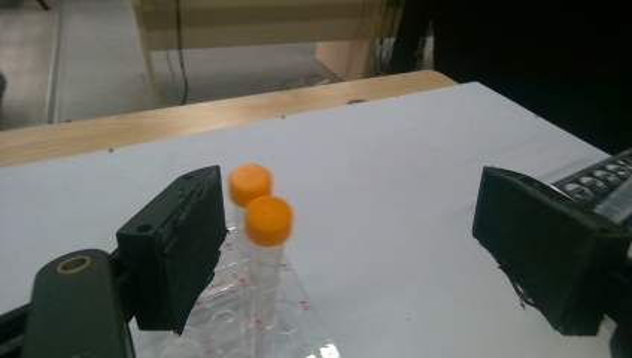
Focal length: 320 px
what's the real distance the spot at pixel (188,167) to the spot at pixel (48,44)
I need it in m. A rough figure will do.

2.5

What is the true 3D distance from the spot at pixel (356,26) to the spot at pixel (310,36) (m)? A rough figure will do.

0.3

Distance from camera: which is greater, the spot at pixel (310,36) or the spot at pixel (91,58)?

spot at pixel (91,58)

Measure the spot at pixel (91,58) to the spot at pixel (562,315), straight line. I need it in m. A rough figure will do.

2.5

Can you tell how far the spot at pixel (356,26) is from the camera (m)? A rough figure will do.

1.7

